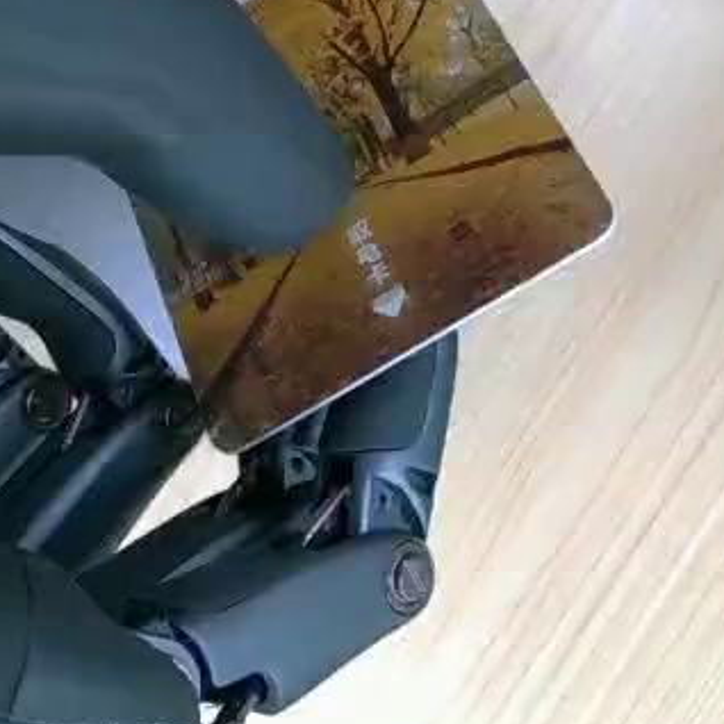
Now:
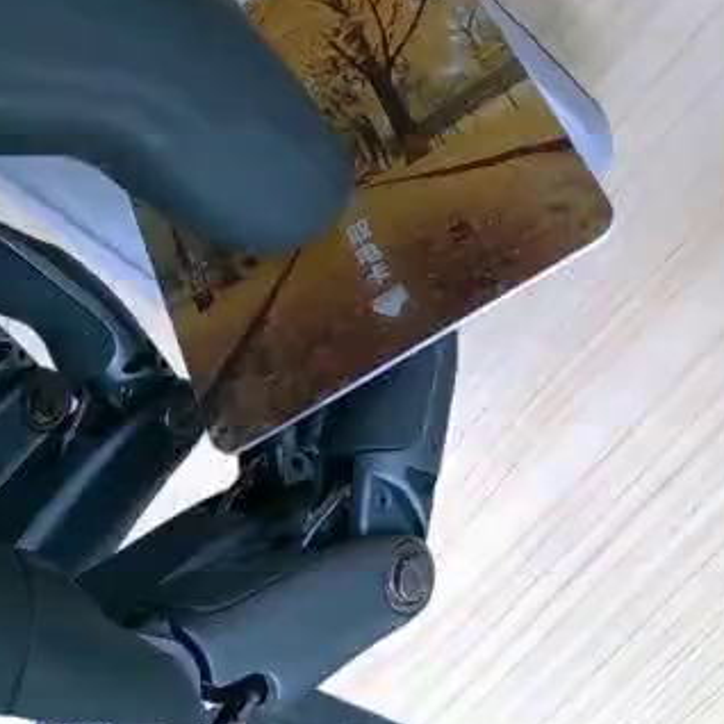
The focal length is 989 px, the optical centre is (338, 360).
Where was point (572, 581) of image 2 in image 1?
[571, 649]
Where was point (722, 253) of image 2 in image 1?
[660, 293]
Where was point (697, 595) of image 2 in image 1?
[693, 647]
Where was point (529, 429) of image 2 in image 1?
[508, 488]
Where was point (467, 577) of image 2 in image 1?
[468, 657]
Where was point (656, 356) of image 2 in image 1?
[616, 400]
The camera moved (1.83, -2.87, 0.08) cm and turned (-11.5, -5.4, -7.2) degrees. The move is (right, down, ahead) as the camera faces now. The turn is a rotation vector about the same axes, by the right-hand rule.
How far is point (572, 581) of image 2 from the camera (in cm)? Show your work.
Match in image 1: (571, 649)
Lens distortion: small
Corrected for the turn = (571, 649) rotated by (11.5, 5.4, 7.2) degrees = (635, 480)
Parallax in y = 480 - 581 = -101 px
Pixels from centre = 480 - 360 = 120 px
Depth = (focal length × move down - pixels from centre × move ahead) / parallax = (989 × (-2.87) - 120 × 0.08) / (-101) = (-2838.43 - 9.6) / (-101) = -2848.03 / (-101) = 28.2 cm
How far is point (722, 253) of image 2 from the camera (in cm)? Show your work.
Match in image 1: (660, 293)
Lens distortion: small
Corrected for the turn = (660, 293) rotated by (11.5, 5.4, 7.2) degrees = (798, 133)
Parallax in y = 133 - 253 = -120 px
Pixels from centre = 133 - 360 = -227 px
Depth = (focal length × move down - pixels from centre × move ahead) / parallax = (989 × (-2.87) - (-227) × 0.08) / (-120) = (-2838.43 - (-18.16)) / (-120) = -2820.27 / (-120) = 23.5 cm
